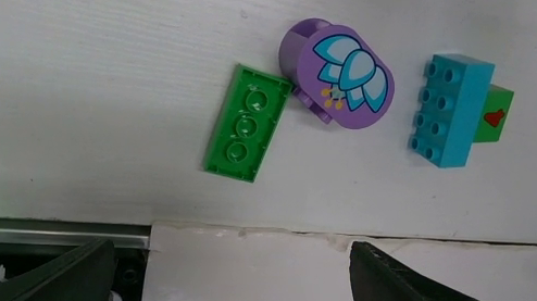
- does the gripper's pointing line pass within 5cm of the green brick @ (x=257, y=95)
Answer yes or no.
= yes
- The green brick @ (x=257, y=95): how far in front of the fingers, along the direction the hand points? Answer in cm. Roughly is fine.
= 12
